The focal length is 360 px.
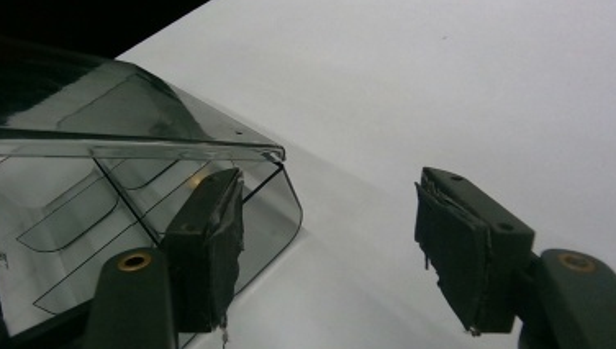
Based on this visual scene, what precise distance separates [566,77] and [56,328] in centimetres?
24.8

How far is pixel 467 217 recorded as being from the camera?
0.240 feet

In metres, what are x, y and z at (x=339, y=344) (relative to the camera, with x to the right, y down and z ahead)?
(0.012, 0.066, 0.138)

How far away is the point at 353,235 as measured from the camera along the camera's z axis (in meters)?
0.169

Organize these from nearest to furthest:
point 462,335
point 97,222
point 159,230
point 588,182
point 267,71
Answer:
1. point 462,335
2. point 588,182
3. point 159,230
4. point 97,222
5. point 267,71

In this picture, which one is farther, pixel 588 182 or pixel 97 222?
pixel 97 222

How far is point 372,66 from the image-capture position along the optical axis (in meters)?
0.263

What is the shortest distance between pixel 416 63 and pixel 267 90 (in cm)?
11.2

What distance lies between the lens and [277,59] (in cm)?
31.0

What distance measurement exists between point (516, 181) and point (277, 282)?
11.9 cm

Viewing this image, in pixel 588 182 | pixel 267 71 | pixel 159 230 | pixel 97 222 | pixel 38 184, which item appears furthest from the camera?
pixel 267 71

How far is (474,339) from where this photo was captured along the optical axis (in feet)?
0.415

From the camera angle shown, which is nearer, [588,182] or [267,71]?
[588,182]

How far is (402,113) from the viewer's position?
0.218 meters

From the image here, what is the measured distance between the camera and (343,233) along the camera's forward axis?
0.562 feet

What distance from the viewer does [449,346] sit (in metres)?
0.127

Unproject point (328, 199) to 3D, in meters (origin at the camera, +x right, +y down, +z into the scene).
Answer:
(0.011, 0.013, 0.188)

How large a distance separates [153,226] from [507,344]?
18.4 cm

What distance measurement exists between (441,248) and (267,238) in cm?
9.3

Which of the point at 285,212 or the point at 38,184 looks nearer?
the point at 285,212

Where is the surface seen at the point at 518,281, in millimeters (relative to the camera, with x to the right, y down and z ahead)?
(39, 20, 66)

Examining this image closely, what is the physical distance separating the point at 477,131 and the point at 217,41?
0.287 meters

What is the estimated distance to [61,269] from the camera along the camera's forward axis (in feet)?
0.677
